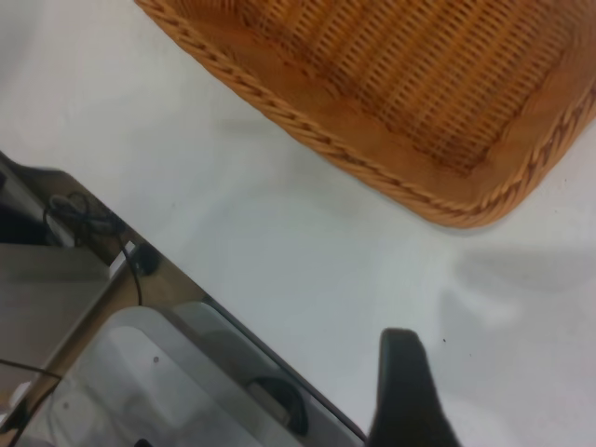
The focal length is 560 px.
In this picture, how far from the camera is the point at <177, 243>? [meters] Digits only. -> 0.443
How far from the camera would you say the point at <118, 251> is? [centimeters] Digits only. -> 136.1
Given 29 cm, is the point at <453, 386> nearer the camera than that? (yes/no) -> No
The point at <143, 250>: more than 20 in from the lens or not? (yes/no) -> Yes
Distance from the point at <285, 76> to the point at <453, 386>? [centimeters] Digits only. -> 23.5
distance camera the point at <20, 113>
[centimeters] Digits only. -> 49.3
